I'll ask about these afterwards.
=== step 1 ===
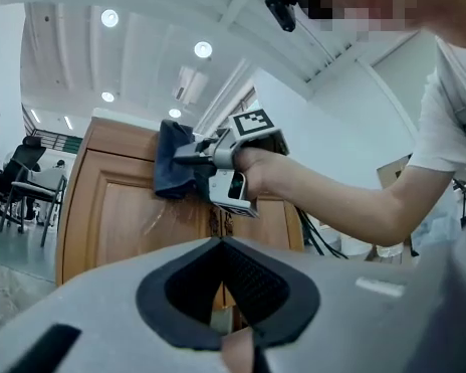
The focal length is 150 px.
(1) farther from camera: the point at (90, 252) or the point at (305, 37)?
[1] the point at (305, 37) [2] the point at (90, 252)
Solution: [1]
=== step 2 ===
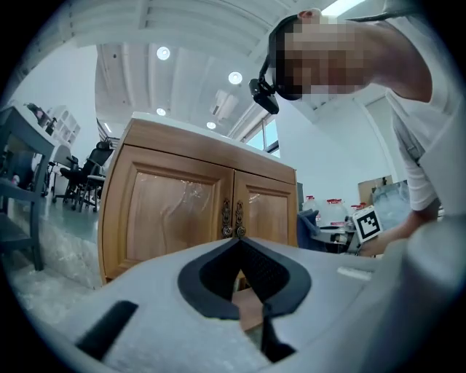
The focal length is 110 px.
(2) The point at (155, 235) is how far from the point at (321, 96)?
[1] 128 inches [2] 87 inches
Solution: [1]
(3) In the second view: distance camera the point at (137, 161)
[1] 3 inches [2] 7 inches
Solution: [2]
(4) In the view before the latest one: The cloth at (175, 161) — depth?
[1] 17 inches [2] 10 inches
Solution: [2]
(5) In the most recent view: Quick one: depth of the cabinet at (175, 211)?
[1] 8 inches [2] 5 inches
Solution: [1]
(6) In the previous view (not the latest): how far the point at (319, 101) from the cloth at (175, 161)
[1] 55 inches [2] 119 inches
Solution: [2]
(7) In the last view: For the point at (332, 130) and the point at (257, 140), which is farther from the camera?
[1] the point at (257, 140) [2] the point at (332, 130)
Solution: [1]
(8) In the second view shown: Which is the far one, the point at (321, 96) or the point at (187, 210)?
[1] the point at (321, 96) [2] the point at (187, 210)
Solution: [1]
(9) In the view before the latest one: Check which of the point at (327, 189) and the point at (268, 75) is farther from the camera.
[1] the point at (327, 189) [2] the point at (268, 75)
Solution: [2]
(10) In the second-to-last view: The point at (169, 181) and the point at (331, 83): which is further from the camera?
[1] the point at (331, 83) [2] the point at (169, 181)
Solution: [1]
